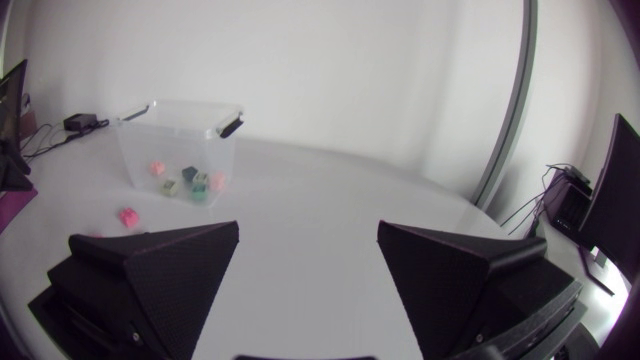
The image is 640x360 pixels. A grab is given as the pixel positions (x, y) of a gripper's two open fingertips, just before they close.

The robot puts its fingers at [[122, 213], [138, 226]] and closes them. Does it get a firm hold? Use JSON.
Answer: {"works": true}

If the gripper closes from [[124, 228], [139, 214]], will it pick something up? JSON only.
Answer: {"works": true}

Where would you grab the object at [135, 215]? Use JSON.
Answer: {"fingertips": [[118, 214], [141, 226]]}

